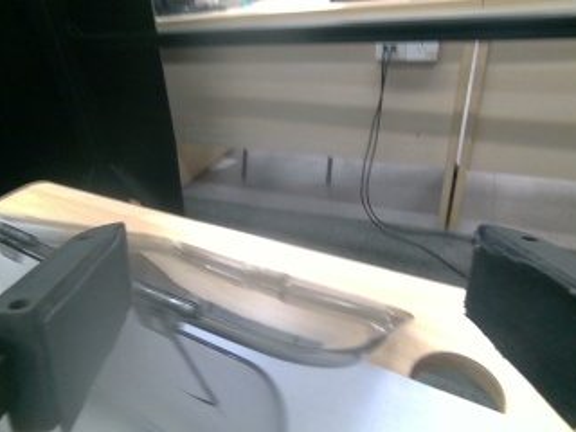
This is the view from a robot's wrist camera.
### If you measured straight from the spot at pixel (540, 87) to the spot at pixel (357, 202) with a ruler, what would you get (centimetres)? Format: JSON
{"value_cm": 74.5}

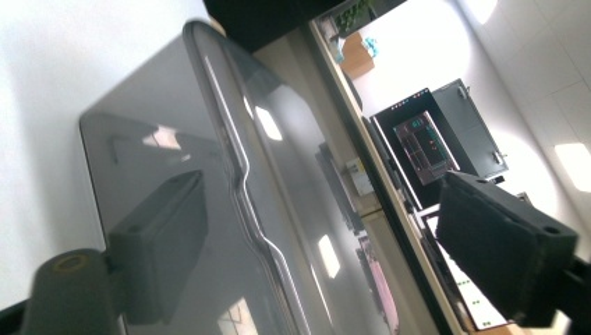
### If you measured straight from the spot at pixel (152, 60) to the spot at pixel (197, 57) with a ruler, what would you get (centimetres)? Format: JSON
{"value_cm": 3.5}

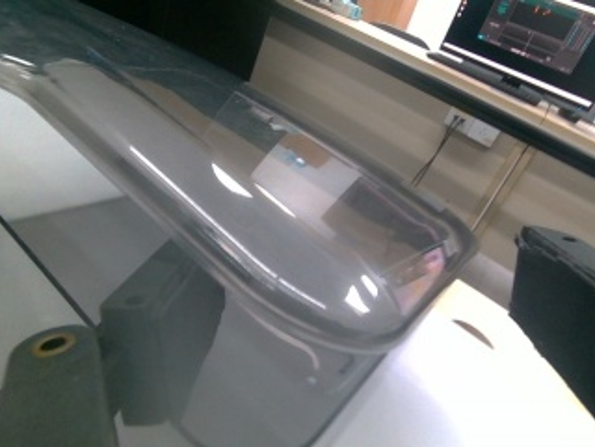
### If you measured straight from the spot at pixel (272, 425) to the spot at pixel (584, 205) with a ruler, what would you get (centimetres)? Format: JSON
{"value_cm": 131.1}

